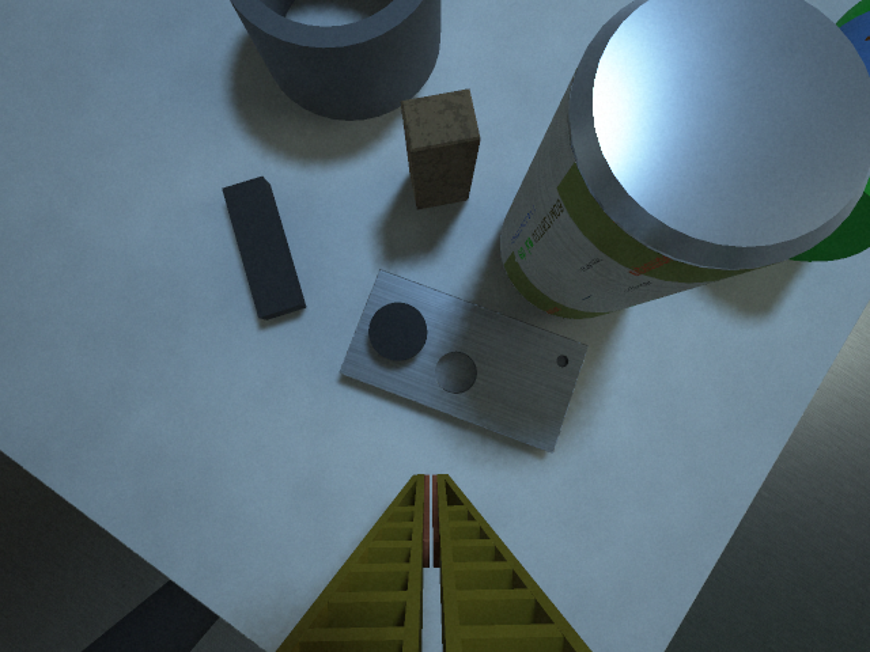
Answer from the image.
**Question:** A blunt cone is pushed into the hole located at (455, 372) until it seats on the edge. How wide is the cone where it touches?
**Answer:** 2.0 cm.

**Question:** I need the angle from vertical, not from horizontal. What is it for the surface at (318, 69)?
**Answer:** 0°.

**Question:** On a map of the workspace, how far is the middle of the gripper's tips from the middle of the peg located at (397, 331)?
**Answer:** 6.3 cm.

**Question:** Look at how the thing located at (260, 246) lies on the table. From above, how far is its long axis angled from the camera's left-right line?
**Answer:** 72°.

